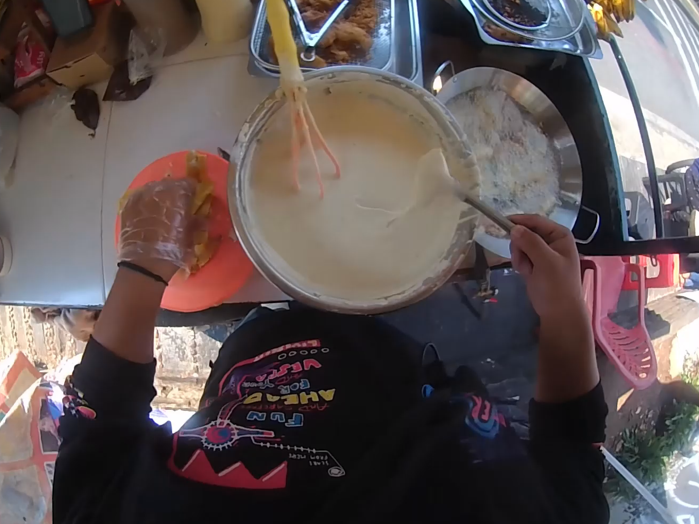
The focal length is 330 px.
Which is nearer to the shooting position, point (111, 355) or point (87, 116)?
point (111, 355)

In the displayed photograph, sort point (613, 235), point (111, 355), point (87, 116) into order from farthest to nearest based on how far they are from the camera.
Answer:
point (613, 235) → point (87, 116) → point (111, 355)

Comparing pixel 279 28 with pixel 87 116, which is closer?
pixel 279 28

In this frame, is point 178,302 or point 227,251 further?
point 227,251

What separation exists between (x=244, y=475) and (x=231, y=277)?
27.7 centimetres

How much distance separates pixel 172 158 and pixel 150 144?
83mm

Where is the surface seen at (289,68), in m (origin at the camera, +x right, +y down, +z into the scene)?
(-0.065, -0.213, 0.309)

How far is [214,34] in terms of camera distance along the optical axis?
401 mm

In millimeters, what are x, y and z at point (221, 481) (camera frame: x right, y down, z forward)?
(-82, 147, 168)

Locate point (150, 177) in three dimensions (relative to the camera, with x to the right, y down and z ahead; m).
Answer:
(-0.279, -0.116, 0.386)

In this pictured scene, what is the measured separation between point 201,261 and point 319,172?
8.07 inches

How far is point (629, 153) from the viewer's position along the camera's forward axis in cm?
200.9

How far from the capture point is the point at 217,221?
43.6 centimetres

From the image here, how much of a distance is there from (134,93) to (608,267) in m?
1.926

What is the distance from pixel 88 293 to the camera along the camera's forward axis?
0.405m

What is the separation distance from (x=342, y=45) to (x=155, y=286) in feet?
1.472

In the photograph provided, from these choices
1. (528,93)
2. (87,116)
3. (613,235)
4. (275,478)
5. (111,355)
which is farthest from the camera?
(613,235)

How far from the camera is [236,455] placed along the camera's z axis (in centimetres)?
18.8

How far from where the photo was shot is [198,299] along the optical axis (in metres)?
0.397

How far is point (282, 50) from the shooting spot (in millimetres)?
294

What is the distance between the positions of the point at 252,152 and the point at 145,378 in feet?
0.994

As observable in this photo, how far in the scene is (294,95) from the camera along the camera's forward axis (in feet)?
1.081

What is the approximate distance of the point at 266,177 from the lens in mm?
386
